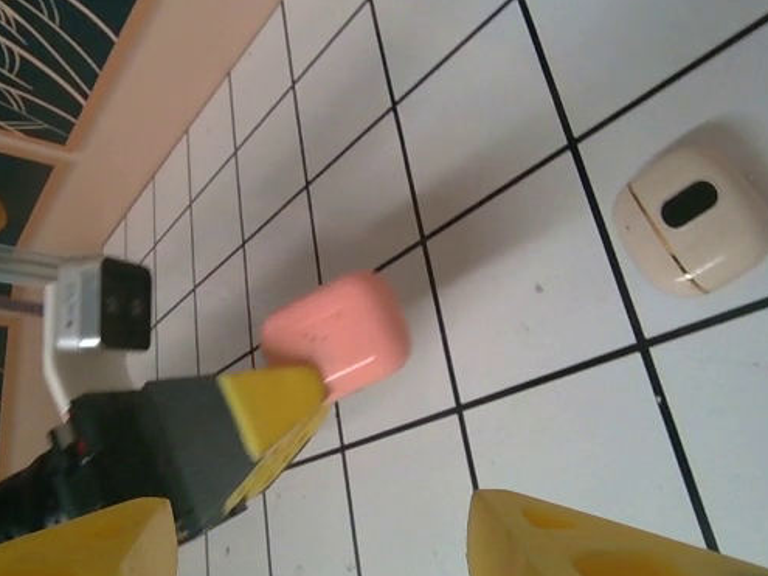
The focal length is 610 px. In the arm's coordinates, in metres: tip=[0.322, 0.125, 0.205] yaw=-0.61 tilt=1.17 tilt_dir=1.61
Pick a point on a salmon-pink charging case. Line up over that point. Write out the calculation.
Salmon-pink charging case: pixel (348, 328)
Spot straight below the gripper: right of the image
Offset right in the image ≈ -0.096 m
Offset up in the image ≈ 0.072 m
Image right, in the arm's axes = (cos(yaw), sin(yaw)) = (cos(-0.61), sin(-0.61)) = (0.820, -0.573)
Image up, in the arm's axes = (-sin(yaw), cos(yaw)) = (0.573, 0.820)
Move = offset right × image right + offset up × image up = -0.096 × (0.820, -0.573) + 0.072 × (0.573, 0.820) = (-0.037, 0.114) m
Goal = tip + move = (0.322, 0.125) + (-0.037, 0.114) = (0.285, 0.239) m
Length of the move = √((-0.037)² + 0.114²) = 0.120 m
Lined up before moving (within 0.02 m)? 0.120 ≥ 0.02, so no
